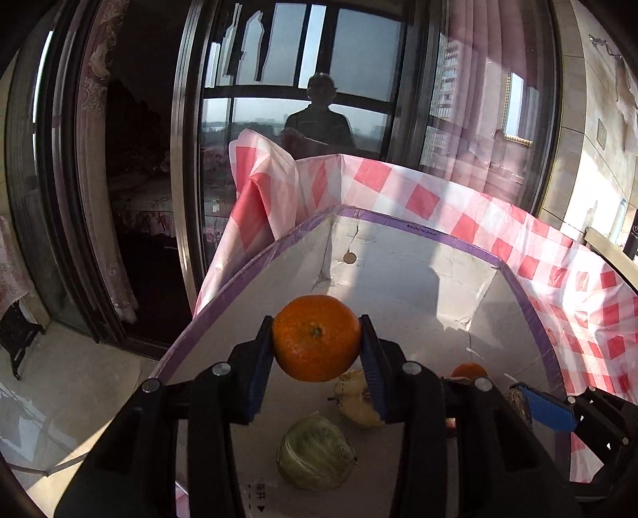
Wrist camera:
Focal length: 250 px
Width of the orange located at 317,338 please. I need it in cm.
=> About 3.8 centimeters.
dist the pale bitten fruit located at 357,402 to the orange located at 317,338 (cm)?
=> Close to 12.5 centimeters.
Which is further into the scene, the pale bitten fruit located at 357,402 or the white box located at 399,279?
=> The white box sits farther back.
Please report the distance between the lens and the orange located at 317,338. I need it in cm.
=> It's roughly 9.6 centimeters from the lens.
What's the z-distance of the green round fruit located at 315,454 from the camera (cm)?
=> Roughly 13.5 centimeters.
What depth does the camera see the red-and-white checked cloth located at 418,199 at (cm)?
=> Approximately 44.2 centimeters.
